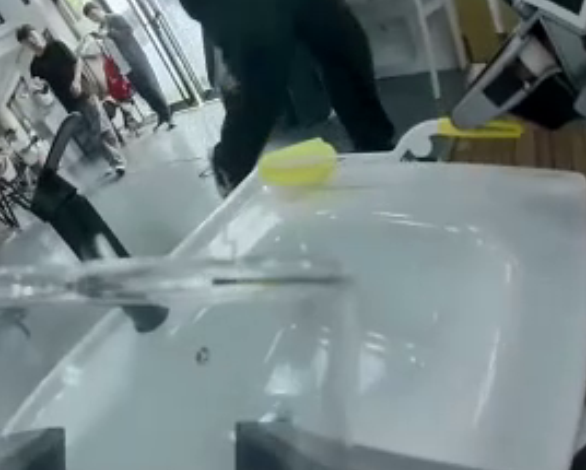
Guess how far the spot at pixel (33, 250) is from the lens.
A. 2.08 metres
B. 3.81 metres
A
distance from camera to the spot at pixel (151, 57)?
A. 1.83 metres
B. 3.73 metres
B
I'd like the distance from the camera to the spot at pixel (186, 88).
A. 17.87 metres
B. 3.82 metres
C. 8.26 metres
B
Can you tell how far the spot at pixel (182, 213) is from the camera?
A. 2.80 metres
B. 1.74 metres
B
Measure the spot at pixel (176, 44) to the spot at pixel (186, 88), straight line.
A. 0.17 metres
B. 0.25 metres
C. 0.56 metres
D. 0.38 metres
C
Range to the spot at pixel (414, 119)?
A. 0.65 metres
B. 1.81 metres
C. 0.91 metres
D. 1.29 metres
B
